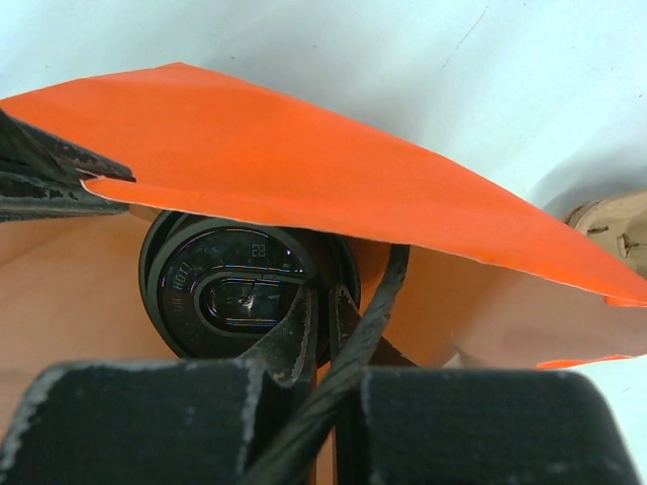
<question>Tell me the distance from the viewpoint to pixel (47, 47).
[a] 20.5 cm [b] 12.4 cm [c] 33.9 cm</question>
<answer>c</answer>
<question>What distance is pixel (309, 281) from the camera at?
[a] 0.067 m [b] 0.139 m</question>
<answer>b</answer>
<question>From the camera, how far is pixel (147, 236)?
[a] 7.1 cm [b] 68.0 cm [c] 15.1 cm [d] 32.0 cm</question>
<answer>c</answer>
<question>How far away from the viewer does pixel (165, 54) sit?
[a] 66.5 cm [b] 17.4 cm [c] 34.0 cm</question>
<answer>c</answer>
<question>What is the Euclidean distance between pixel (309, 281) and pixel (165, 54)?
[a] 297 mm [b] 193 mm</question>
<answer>a</answer>
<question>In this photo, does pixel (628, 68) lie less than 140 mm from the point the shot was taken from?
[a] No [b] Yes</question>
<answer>a</answer>
